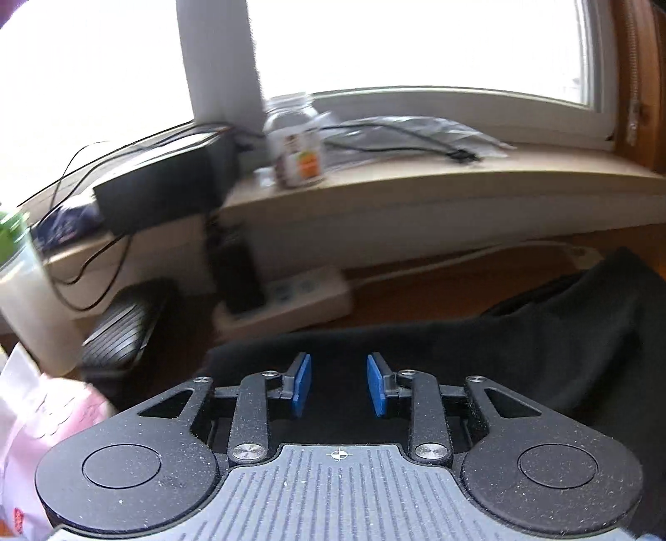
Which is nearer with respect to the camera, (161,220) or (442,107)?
(161,220)

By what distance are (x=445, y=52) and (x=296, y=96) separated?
0.27 metres

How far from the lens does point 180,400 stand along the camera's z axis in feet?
0.24

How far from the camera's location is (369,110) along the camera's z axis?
0.35 metres

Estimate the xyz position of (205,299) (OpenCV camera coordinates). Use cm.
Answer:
(-15.1, 2.8, 30.2)

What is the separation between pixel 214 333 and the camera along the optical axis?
0.880 feet

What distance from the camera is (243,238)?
23.0cm

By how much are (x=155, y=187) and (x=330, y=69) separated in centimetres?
27.6

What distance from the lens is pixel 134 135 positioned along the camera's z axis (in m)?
0.33

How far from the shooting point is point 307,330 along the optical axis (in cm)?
27.4

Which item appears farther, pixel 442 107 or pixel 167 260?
pixel 442 107

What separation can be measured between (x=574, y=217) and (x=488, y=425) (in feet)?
1.48

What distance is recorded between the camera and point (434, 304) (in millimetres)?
292

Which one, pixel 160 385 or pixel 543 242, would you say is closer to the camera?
pixel 160 385

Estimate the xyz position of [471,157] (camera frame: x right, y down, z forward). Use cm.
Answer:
(12.9, -12.1, 28.5)

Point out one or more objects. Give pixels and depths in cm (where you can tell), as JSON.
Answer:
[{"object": "bottle", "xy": [296, 144], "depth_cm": 23.2}, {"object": "sill", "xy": [458, 183], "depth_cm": 27.4}, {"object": "white jar", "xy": [24, 287]}]

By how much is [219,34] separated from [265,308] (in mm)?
313

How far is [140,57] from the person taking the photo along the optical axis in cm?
28.0
